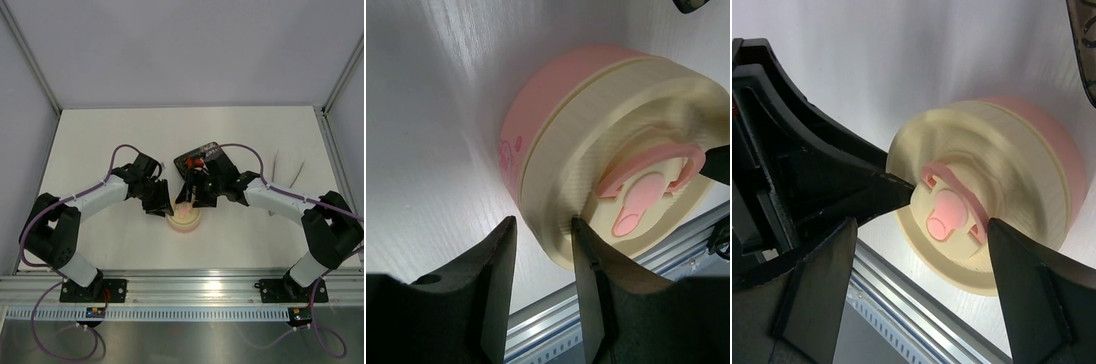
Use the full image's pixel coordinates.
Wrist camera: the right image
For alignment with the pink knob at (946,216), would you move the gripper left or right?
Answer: right
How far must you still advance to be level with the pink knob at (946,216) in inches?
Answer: 0.7
